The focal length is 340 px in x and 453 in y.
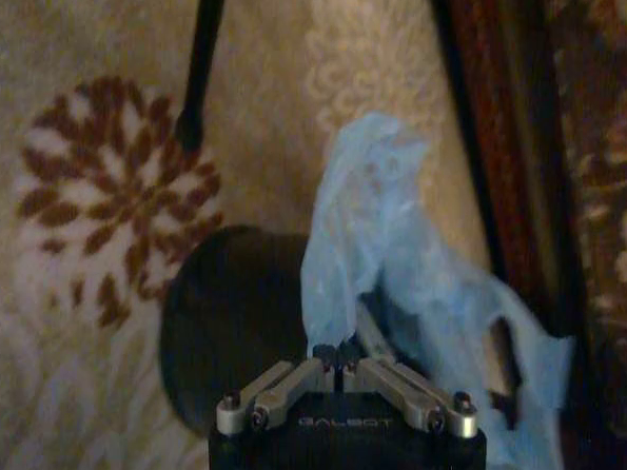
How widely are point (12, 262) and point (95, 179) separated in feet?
0.308

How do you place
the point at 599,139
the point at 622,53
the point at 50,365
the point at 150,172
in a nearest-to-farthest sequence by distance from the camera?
the point at 50,365 < the point at 150,172 < the point at 622,53 < the point at 599,139

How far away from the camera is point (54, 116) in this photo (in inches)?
13.74

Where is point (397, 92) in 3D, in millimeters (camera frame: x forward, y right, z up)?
(729, 179, 227)

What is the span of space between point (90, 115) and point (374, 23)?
0.518 metres

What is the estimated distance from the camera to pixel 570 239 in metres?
0.803

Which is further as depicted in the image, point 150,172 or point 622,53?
point 622,53

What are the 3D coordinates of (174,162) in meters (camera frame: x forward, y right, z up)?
(0.430, -0.173, 0.067)

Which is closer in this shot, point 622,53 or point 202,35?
point 202,35

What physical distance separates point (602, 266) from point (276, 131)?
686 millimetres

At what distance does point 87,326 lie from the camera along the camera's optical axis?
36.7 cm

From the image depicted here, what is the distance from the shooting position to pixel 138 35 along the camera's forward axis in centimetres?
40.1

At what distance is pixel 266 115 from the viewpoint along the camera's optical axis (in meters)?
0.520

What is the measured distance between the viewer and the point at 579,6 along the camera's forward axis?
0.525 metres

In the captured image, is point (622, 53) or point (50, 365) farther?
point (622, 53)

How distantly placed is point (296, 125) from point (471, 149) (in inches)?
24.05

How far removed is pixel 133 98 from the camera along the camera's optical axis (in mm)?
398

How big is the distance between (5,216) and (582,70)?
31.18 inches

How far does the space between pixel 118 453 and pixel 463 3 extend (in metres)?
0.812

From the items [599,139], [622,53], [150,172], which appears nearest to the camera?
[150,172]

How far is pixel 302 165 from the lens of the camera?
568mm

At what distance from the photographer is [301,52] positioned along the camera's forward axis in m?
0.565

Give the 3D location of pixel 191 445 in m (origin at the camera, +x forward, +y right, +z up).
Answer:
(0.441, -0.158, -0.204)
